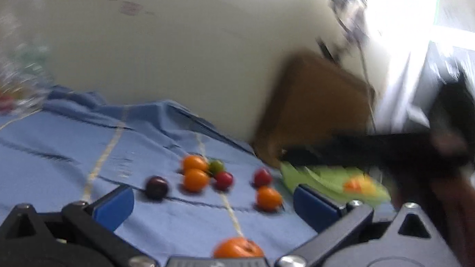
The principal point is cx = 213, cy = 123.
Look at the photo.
Question: What is the position of the dark plum in inches, measured from the camera along the axes x forward, y left, z up?
Answer: (9.9, 2.4, -2.4)

